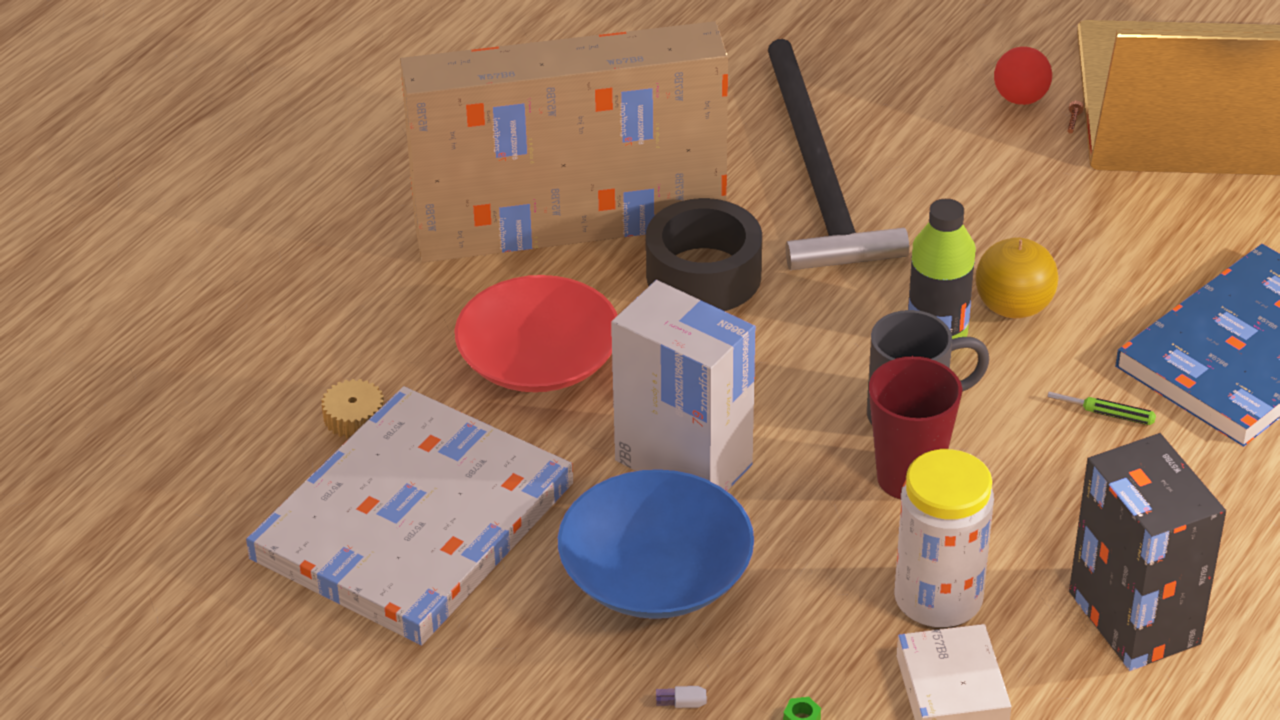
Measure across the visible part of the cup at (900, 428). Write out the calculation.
True span ~ 6.6 cm
Opposite edges: (872, 428), (953, 428)
Span in the image = 953 - 872 = 81 px
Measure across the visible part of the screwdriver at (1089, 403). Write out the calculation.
True span ~ 9.2 cm
Opposite edges: (1048, 394), (1154, 418)
Span in the image = sqrt((1154 - 1048)**2 + (418 - 394)**2) = 109 px
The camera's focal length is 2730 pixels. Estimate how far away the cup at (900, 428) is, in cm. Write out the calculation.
Depth = focal length * true span / span in the image = 2730 * 6.6 / 81 = 222.4 cm
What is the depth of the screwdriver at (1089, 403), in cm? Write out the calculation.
Depth = focal length * true span / span in the image = 2730 * 9.2 / 109 = 230.4 cm
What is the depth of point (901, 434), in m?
2.219
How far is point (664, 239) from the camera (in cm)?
248.3
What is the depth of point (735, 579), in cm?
216.0
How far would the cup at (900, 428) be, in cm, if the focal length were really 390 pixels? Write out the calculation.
Depth = focal length * true span / span in the image = 390 * 6.6 / 81 = 31.8 cm
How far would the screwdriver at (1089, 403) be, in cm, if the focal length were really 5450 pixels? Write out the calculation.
Depth = focal length * true span / span in the image = 5450 * 9.2 / 109 = 460.0 cm
